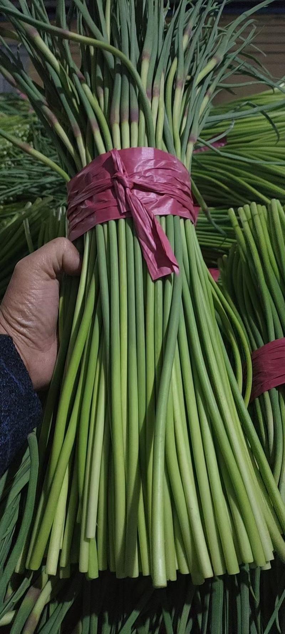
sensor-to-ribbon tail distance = 22.0 inches
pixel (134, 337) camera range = 21.0 inches
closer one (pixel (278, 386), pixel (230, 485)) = pixel (230, 485)
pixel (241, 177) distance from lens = 32.6 inches
